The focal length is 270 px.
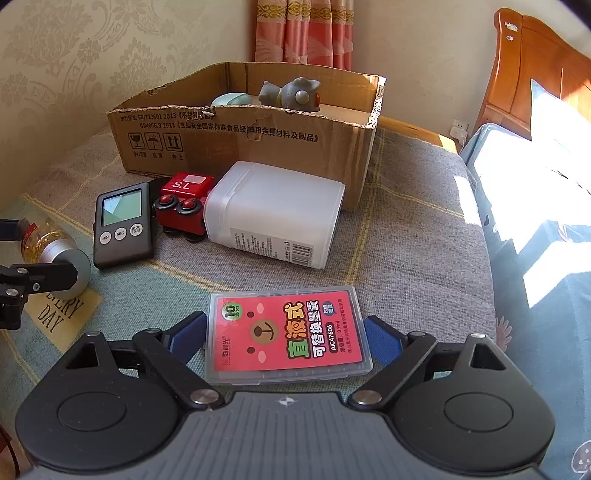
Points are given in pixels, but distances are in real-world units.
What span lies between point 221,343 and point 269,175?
0.381 feet

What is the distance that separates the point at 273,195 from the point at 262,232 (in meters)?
0.026

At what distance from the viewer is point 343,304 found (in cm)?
15.2

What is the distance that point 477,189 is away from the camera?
33.63 inches

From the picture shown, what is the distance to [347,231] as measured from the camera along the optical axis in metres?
0.211

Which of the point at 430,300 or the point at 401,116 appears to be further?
the point at 401,116

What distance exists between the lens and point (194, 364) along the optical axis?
0.422 feet

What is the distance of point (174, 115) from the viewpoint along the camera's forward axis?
194mm

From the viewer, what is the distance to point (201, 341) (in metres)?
0.126

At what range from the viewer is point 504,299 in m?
0.526

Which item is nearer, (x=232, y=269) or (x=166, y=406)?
(x=166, y=406)

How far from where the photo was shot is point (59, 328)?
0.143 metres

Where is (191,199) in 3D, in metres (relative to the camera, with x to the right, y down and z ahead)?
(-0.067, -0.039, 0.186)

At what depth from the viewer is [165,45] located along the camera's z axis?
0.415 meters

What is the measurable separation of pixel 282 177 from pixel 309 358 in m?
0.120

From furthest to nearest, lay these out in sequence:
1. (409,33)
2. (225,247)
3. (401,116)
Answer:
1. (401,116)
2. (409,33)
3. (225,247)

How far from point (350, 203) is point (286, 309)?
0.345 ft

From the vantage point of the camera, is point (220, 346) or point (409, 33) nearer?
point (220, 346)

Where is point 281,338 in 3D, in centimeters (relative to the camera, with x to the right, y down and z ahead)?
(-0.2, 4.2, 13.2)

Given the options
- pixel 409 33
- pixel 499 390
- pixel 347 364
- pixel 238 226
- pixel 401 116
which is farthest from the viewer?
pixel 401 116

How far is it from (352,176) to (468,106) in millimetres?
1362

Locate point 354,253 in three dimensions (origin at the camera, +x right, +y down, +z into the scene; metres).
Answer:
(0.051, 0.000, 0.197)

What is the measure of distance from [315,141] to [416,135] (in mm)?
271
